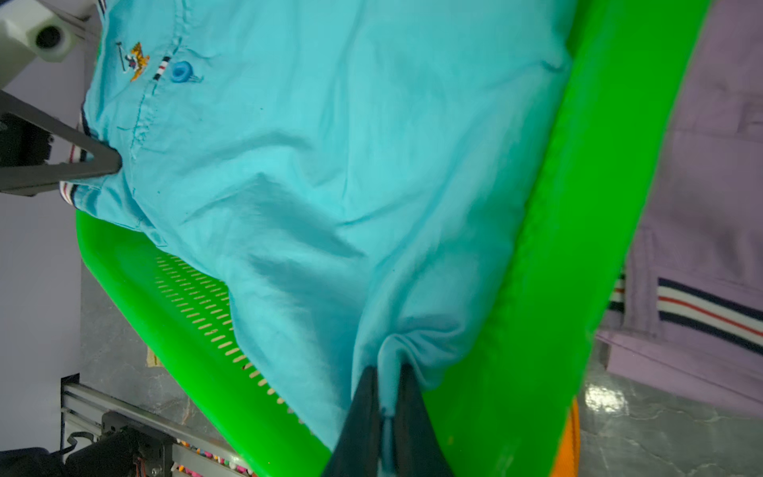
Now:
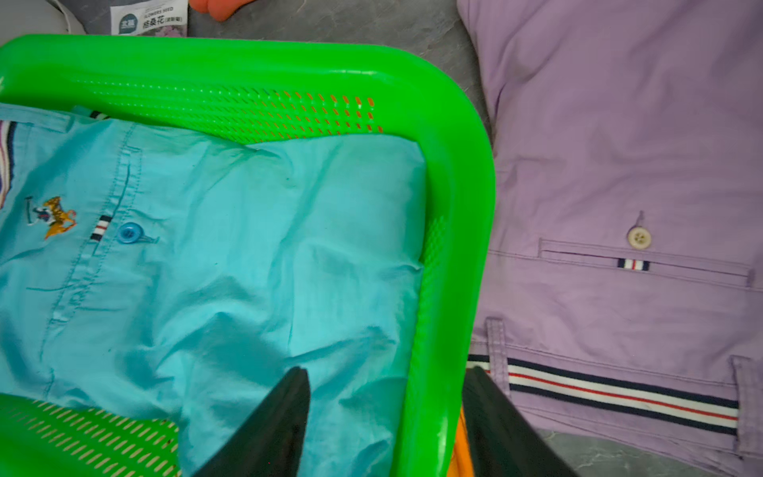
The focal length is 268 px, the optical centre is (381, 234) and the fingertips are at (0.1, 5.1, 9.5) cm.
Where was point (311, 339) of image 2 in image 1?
[371, 193]
